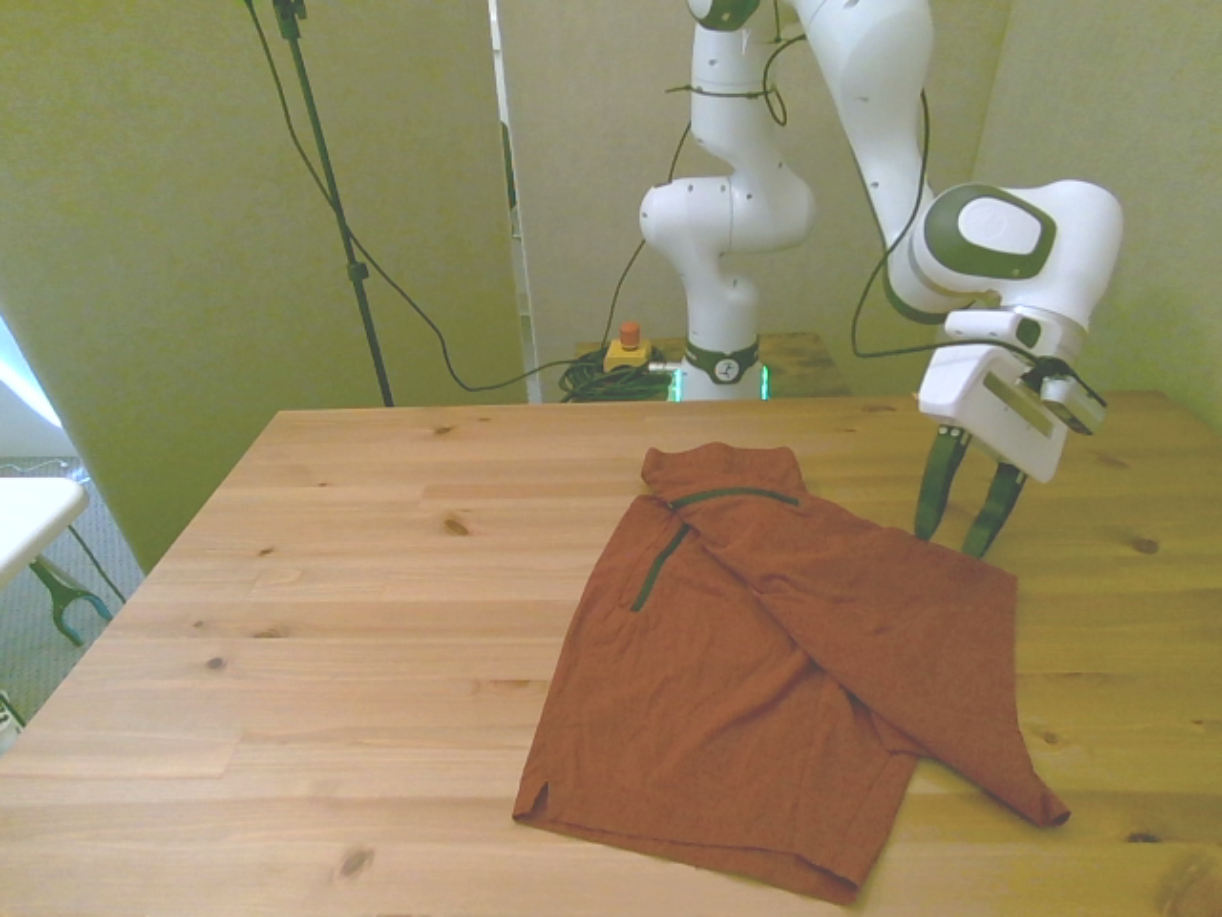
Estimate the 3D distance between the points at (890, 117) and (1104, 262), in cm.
25.2
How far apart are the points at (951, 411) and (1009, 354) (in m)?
0.071
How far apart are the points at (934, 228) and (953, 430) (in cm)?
18.4
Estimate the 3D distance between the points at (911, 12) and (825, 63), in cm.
8.5
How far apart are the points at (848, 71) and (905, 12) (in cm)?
6.5
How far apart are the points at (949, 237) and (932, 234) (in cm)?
1.6
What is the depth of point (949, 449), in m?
0.645
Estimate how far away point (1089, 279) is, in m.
0.650
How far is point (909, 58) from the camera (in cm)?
70.6
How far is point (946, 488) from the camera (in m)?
0.646
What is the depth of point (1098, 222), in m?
0.651
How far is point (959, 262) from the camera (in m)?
0.661
